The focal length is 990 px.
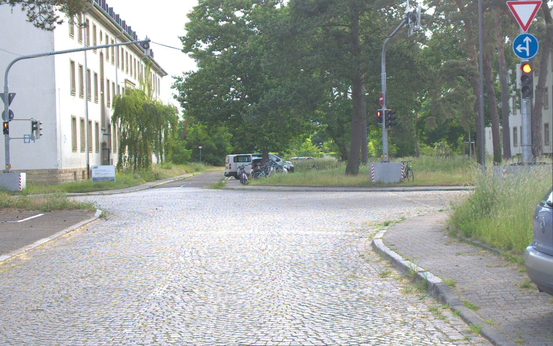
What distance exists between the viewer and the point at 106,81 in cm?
7067

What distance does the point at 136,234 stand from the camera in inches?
803

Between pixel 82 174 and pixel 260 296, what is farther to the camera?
pixel 82 174

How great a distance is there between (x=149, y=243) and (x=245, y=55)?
1831 inches

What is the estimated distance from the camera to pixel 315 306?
33.4ft

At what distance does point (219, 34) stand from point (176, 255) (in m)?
50.1

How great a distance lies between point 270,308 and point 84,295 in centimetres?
235

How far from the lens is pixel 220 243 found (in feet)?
57.1

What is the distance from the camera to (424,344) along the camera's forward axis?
8096 mm

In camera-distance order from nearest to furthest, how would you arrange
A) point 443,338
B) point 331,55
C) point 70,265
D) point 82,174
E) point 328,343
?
point 328,343 < point 443,338 < point 70,265 < point 331,55 < point 82,174

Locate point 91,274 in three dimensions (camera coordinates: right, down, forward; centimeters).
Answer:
(-245, 140, 1325)

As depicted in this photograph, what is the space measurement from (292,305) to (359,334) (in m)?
1.78

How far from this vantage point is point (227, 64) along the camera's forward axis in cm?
6329

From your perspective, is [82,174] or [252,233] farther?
[82,174]

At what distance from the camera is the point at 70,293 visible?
37.5ft

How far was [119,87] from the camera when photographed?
252ft

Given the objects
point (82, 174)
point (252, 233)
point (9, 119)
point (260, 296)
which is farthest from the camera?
point (82, 174)

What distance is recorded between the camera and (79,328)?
892cm

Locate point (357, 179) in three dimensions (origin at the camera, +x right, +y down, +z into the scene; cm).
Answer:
(384, 46, 4575)

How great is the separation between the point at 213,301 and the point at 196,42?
55.0m

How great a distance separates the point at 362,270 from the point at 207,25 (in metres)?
52.1

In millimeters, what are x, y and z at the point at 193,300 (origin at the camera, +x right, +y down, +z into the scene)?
(-866, 1397, 10613)

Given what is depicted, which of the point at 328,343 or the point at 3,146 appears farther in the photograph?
the point at 3,146
